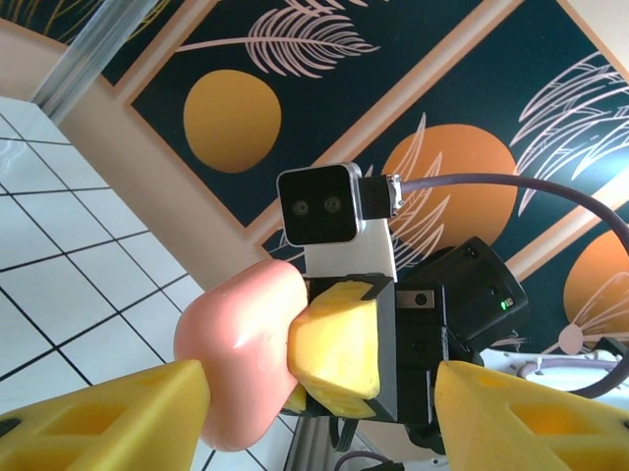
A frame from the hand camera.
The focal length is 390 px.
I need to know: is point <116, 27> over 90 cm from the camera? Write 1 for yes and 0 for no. 0
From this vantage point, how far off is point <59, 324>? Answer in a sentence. The z-distance from the camera to point <59, 324> is 40.9 cm.
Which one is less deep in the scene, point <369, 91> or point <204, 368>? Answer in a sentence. In the comparison between point <369, 91> and point <204, 368>, the closer to the camera is point <204, 368>.
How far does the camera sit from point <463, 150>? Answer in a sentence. Relative to the camera, point <463, 150> sits at a depth of 64.3 cm.
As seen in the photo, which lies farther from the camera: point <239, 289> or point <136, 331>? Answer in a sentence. Comparing point <136, 331> and point <239, 289>, the more distant object is point <136, 331>.
